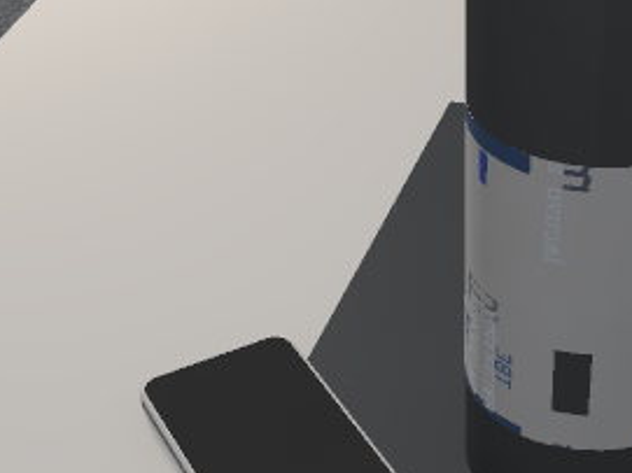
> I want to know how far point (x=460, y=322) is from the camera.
About 646 mm from the camera.
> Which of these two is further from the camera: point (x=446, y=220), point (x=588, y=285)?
It's point (x=446, y=220).
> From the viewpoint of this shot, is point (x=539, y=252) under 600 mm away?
Yep
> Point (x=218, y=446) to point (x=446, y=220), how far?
Just about 183 mm.
